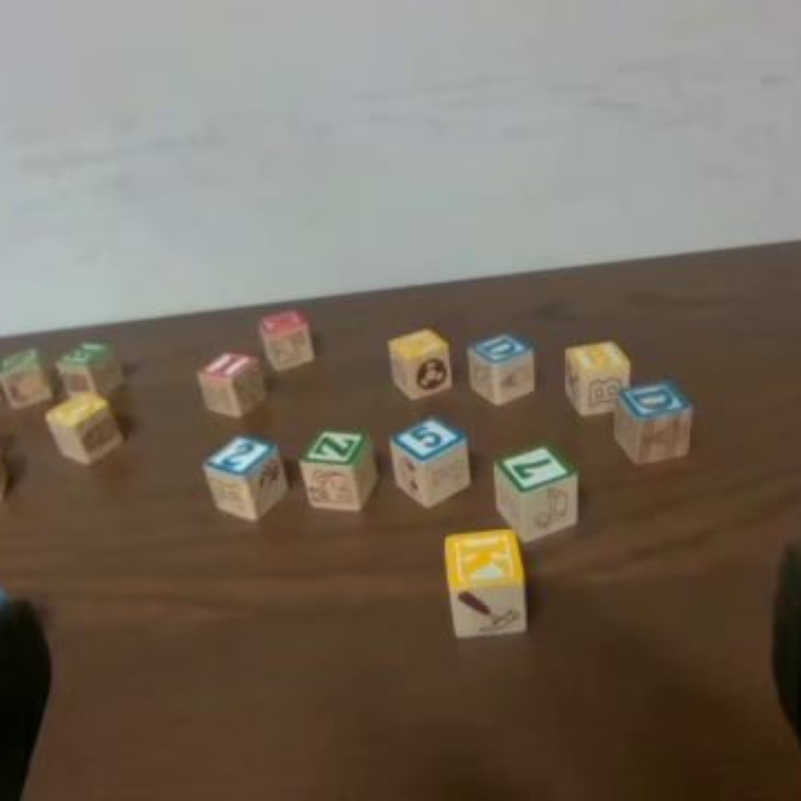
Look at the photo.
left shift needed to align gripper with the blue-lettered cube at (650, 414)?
No
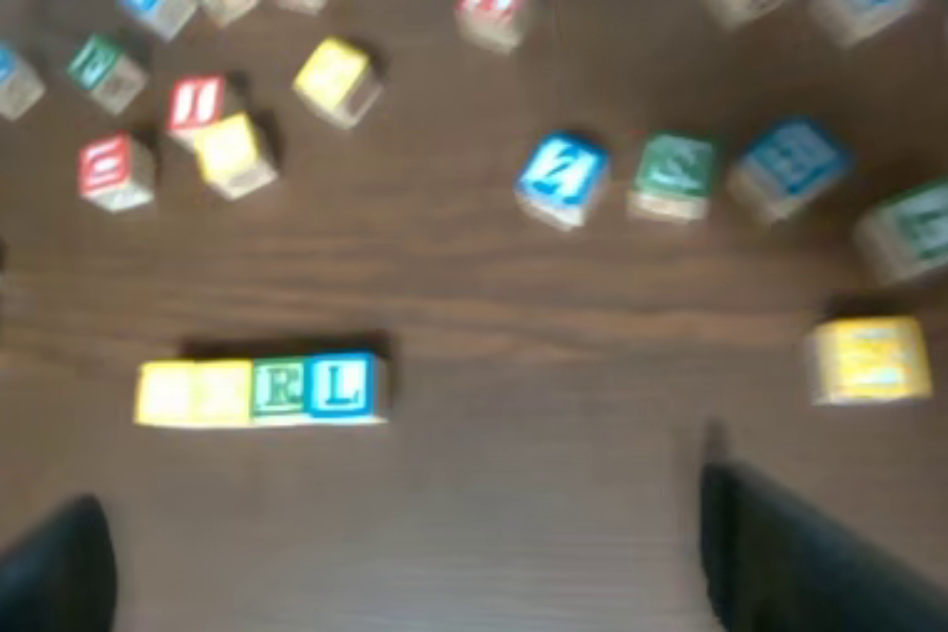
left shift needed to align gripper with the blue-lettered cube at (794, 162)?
No
